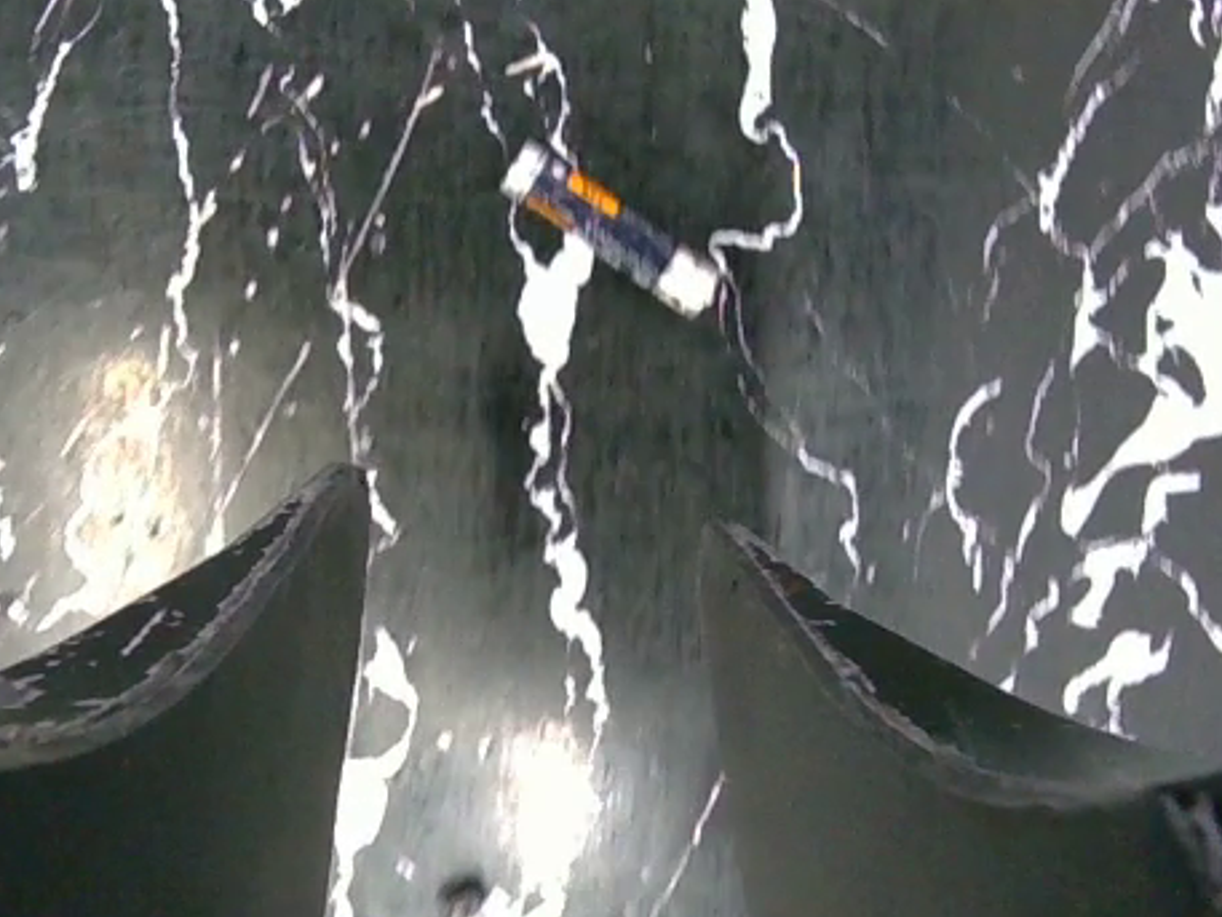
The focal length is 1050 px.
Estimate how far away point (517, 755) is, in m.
0.211
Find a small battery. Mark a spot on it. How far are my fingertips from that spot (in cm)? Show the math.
Where the fingertips would meet: at (527, 554), depth ≈ 14.9 cm
Small battery: at (544, 180), depth ≈ 19.2 cm
Forward = object depth − fingertip depth = 19.2 − 14.9 = 4.3 cm
Right of the fingertips ≈ 0.3 cm
Down from the fingertips ≈ -6.3 cm
Distance = √(forward² + right² + down²) = √(4.3² + 0.3² + (-6.3)²) = 7.6 cm
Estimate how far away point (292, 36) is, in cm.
18.8
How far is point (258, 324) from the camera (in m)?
0.196
